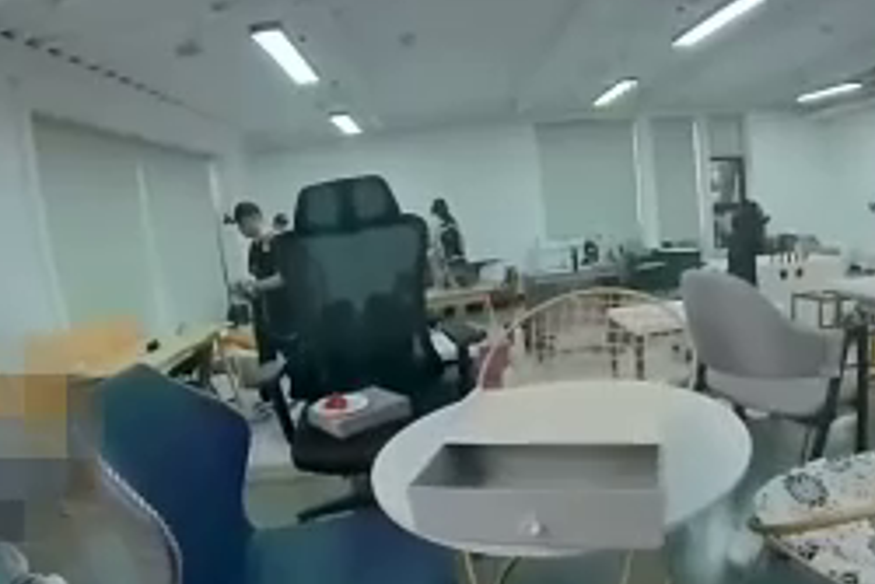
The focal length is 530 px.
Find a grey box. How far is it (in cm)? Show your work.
Pixel: (498, 512)
Edge pixels: (407, 494), (663, 494)
Apparent size = 663 - 407 = 256 px
True size ≈ 23.2 cm
Distance from the camera = focal length · true size / apparent size = 530 · 23.2 / 256 = 48.0 cm
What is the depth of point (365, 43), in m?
3.959
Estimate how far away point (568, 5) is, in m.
3.616
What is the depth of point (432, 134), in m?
5.403
